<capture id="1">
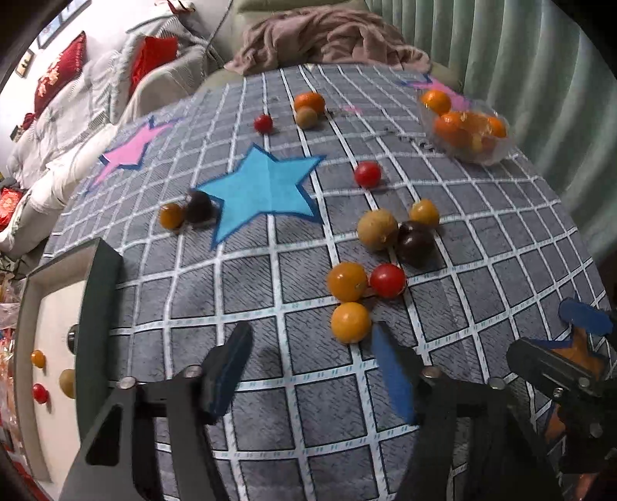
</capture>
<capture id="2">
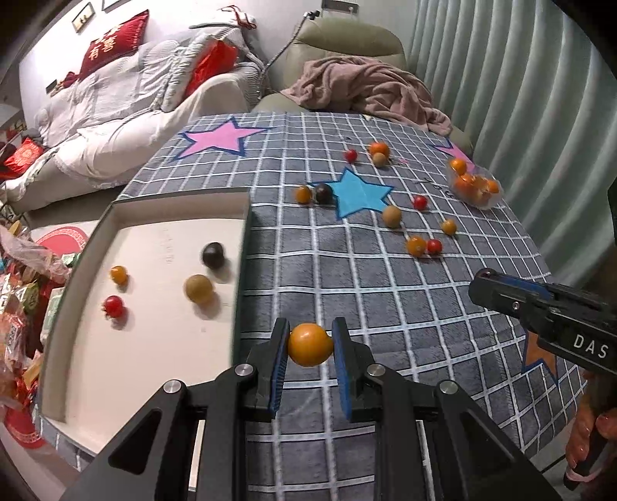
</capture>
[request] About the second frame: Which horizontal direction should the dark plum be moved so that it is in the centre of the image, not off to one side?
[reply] right
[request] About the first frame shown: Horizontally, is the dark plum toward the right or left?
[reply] right
